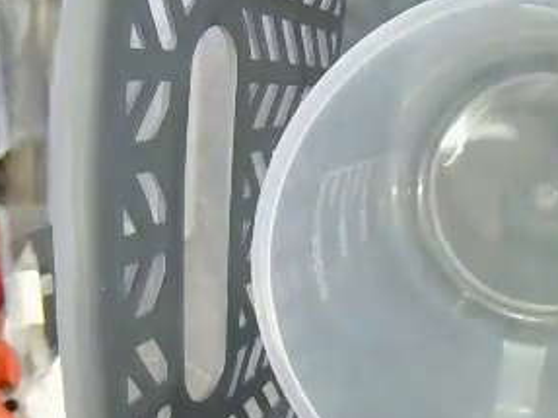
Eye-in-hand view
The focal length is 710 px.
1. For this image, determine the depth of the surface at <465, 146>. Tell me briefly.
20.0 cm or so.
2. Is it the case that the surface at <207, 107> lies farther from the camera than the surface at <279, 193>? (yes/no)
Yes.
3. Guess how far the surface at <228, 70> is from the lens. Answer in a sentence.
The camera is 15.7 cm from the surface at <228, 70>.
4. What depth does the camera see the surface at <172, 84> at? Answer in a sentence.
The camera is 13.7 cm from the surface at <172, 84>.
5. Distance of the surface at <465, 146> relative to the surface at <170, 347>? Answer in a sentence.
They're about 10.5 cm apart.
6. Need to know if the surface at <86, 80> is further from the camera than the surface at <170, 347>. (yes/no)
No.
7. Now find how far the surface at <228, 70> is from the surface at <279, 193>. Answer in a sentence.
My estimate is 5.2 cm.
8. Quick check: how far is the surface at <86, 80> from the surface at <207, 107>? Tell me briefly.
~3.8 cm
